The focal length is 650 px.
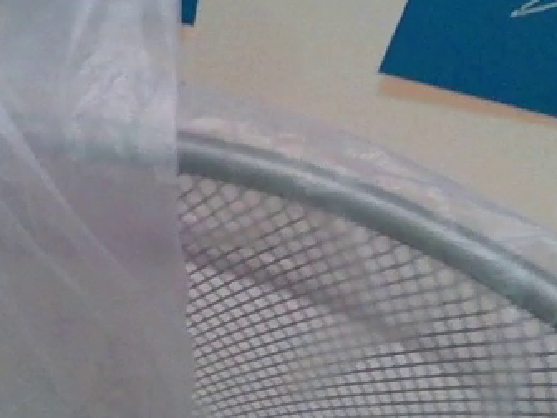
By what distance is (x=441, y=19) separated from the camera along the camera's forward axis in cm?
40.6

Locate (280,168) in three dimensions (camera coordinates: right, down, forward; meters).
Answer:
(0.000, -0.007, 0.122)

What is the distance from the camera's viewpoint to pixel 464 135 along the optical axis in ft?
1.520

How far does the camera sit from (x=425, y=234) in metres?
0.120

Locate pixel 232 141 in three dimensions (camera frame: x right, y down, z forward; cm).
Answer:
(-0.9, -1.2, 12.1)

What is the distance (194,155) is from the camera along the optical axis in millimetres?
119

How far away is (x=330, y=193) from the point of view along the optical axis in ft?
0.400

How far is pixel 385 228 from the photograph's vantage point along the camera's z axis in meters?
0.122

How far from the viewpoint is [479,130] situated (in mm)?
459

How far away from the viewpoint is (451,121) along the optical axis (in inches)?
17.98

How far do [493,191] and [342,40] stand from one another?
16.7 cm

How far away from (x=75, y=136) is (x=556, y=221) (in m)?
0.477

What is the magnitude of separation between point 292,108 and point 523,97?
149mm

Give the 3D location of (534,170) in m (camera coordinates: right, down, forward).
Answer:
(0.180, -0.027, 0.478)

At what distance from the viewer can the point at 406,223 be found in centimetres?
12.1

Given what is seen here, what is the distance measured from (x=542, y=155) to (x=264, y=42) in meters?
0.208
